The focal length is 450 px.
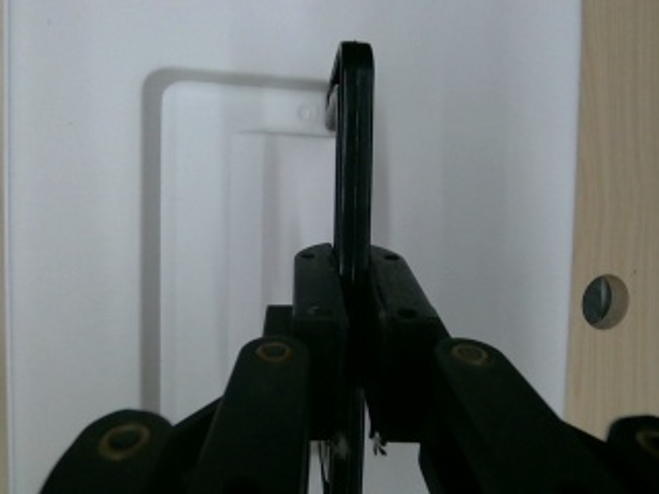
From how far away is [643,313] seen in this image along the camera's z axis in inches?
16.77

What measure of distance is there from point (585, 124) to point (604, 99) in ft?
0.091

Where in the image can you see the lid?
[81,206]

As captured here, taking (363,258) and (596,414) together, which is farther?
(596,414)

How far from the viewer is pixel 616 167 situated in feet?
1.330

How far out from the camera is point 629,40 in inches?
15.65

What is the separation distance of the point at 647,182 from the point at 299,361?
0.455 metres

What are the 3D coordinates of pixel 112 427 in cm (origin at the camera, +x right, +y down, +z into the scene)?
(-2.8, 2.3, 5.5)

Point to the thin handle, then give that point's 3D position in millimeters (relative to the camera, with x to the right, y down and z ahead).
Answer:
(353, 145), at (5, -21, 92)

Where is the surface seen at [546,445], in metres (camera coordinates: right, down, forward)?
(0.026, 0.024, 0.055)

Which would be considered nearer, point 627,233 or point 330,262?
point 330,262

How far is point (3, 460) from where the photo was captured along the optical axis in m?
0.291

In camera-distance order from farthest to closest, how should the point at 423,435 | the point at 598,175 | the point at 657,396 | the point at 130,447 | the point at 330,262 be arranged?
the point at 657,396
the point at 598,175
the point at 330,262
the point at 423,435
the point at 130,447

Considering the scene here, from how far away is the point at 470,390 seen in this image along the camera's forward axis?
0.211ft

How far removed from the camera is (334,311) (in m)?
0.080

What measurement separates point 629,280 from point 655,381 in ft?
0.344

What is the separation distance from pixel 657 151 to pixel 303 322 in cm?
46.0

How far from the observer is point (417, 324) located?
78mm

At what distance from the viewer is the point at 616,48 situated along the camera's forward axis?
0.395 m
